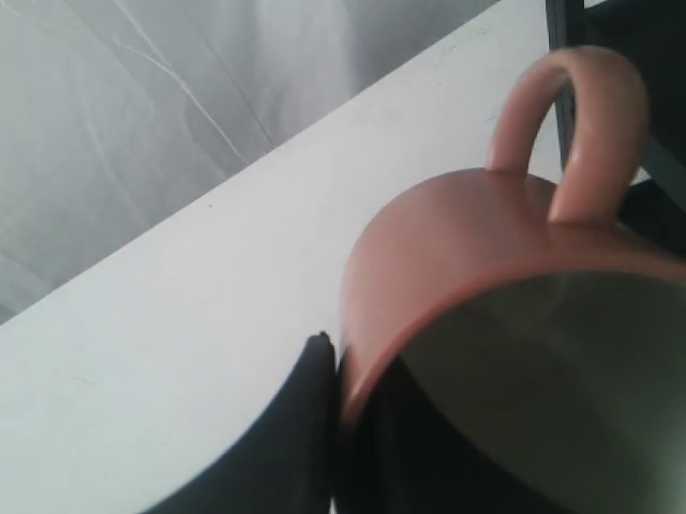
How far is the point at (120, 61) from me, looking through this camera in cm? I'd say 59.0 cm.
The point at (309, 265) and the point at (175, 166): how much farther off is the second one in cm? The point at (175, 166) is 20.5 cm farther back.
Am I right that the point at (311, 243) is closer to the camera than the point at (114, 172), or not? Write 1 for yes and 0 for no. 1
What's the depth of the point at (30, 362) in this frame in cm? It's about 54.6 cm away.
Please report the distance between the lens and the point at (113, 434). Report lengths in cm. Around 45.1 cm.
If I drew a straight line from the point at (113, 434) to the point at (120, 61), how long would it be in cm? That's roughly 39.0 cm.
